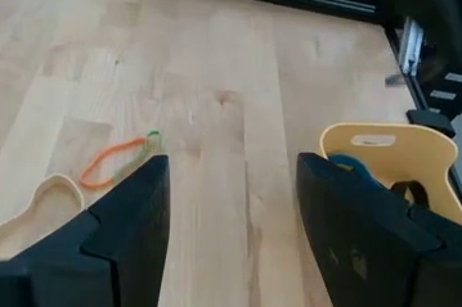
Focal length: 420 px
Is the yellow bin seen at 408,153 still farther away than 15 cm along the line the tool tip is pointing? Yes
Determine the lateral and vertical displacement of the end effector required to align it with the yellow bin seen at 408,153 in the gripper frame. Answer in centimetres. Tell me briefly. You'd move 19.9 cm right and 13.6 cm down.
